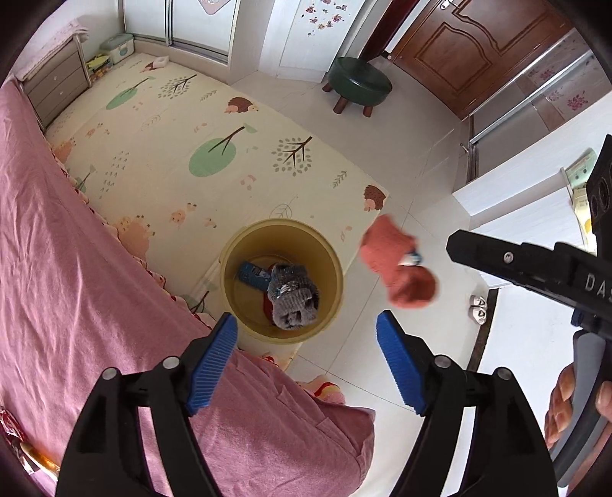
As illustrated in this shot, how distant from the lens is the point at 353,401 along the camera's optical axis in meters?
0.764

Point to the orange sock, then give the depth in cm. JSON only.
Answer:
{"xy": [394, 262], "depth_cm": 18.8}

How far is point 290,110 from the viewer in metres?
0.997

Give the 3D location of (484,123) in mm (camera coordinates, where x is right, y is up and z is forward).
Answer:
(1378, 1031, 1223)

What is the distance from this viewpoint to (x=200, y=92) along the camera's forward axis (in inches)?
34.23

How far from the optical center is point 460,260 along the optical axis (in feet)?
0.359

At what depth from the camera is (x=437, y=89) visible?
1.514m

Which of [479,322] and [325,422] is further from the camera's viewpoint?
[479,322]

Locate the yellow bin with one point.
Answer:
(281, 281)

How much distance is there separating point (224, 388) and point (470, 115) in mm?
2491

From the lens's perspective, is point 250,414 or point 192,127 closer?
point 250,414

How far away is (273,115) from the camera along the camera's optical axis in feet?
3.100

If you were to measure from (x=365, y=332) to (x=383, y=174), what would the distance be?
73.2cm

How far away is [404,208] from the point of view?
104.6 centimetres

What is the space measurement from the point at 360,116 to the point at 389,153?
276mm

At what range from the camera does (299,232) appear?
57.1cm

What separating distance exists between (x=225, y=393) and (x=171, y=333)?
0.329ft

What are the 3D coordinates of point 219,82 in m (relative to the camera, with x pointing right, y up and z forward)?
(-0.457, 0.909, 0.919)

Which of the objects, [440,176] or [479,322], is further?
[440,176]
